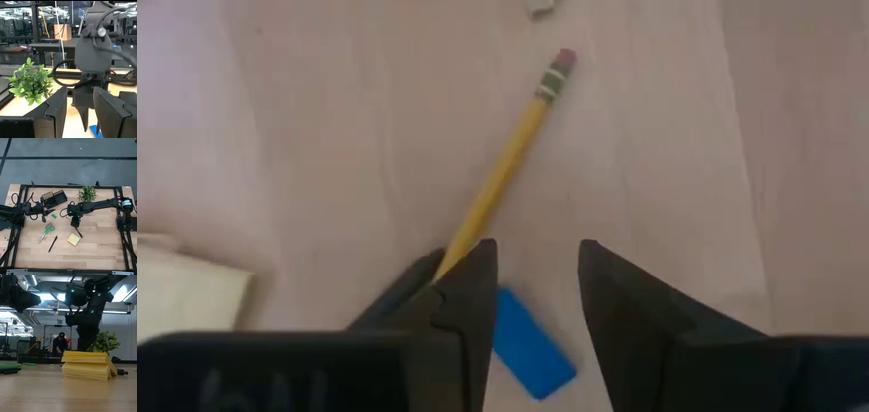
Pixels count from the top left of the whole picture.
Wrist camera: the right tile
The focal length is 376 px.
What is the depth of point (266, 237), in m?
0.156
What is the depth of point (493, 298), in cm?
9.2
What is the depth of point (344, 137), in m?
0.151
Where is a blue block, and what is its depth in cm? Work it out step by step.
Pixel: (531, 357)
Edges: (501, 362), (542, 327)
Span in the image = sqrt((542 - 501)^2 + (362 - 327)^2) = 54 px
Real span ≈ 2.1 cm
Distance from the camera = focal length * real span / span in the image = 376 * 2.1 / 54 = 14.6 cm
